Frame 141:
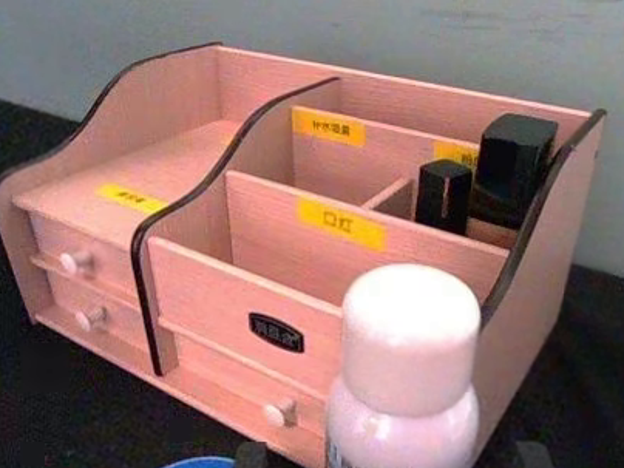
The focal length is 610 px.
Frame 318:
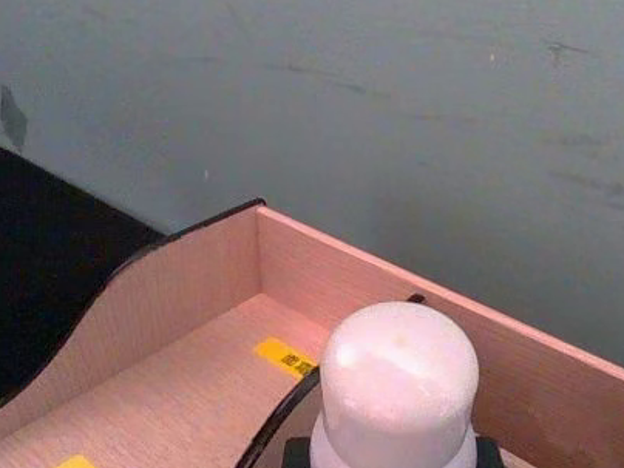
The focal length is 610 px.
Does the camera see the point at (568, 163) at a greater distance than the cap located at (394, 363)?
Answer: yes
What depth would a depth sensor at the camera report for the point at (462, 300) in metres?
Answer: Estimated at 0.248 m.
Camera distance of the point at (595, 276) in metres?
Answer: Roughly 0.304 m from the viewpoint.
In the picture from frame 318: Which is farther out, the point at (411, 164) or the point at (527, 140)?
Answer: I'd go with the point at (411, 164).
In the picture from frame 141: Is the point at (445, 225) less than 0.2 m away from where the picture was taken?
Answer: no
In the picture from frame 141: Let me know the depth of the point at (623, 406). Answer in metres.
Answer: Looks like 0.306 m.
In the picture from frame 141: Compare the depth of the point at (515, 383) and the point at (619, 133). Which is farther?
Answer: It would be the point at (619, 133).
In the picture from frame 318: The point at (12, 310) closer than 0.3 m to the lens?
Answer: no
